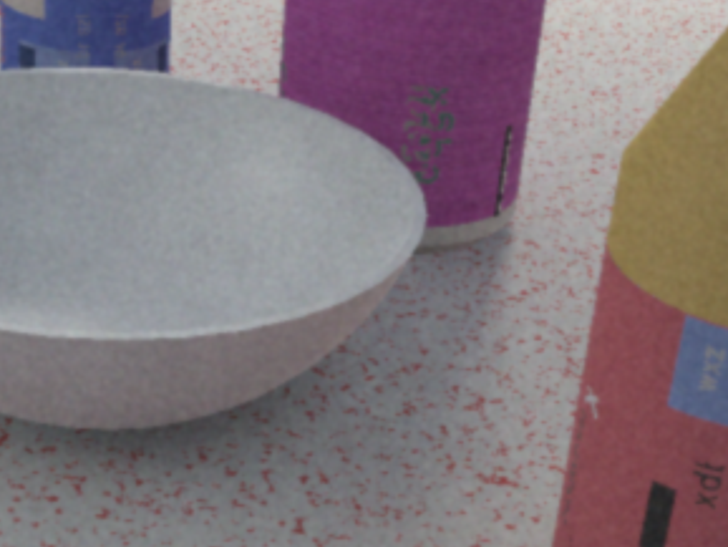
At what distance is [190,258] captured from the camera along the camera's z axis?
490 millimetres

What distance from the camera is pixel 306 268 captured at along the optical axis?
472 mm

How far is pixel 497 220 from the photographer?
52.9cm

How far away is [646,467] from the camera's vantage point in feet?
1.023

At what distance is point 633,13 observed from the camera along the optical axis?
0.763 m

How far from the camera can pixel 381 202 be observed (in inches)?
18.11

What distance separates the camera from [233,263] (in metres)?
0.486
